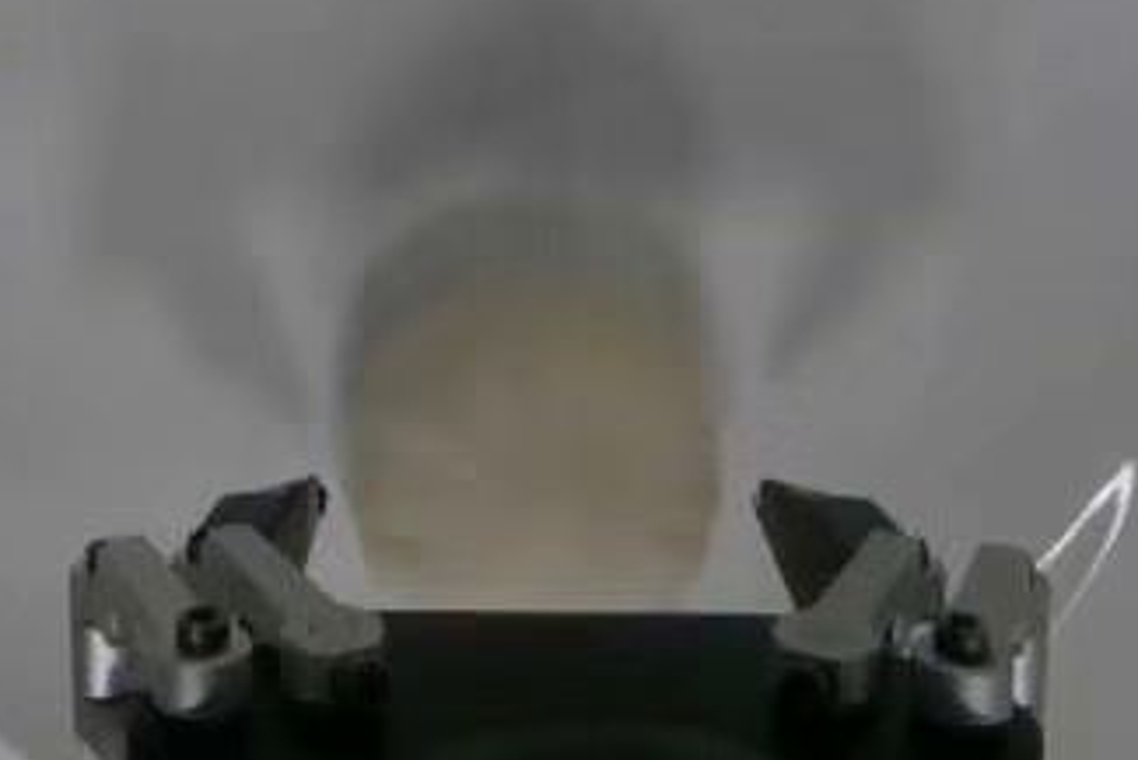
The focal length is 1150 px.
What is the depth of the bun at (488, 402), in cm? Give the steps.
True size ≈ 8.4 cm
Endpoints: (341, 402), (712, 402)
Apparent size = 712 - 341 = 371 px
Depth = focal length · true size / apparent size = 1150 · 8.4 / 371 = 26.0 cm
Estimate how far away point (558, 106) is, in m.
0.257
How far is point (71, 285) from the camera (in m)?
0.240
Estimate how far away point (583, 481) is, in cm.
25.9
